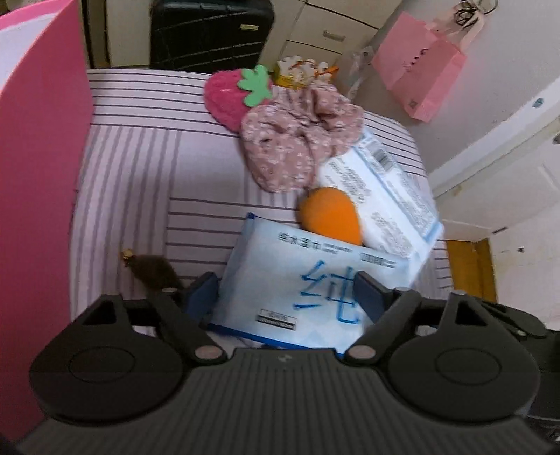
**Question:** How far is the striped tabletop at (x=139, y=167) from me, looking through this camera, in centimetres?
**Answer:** It's roughly 16.8cm from the lens.

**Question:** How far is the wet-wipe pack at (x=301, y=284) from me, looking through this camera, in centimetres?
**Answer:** It's roughly 14.9cm from the lens.

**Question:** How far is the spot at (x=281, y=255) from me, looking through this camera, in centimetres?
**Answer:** It's roughly 15.9cm from the lens.

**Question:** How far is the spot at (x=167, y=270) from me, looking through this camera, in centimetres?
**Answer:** It's roughly 14.4cm from the lens.

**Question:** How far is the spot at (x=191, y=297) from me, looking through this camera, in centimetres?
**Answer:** It's roughly 11.0cm from the lens.

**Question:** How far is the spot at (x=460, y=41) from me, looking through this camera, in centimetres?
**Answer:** It's roughly 49.0cm from the lens.

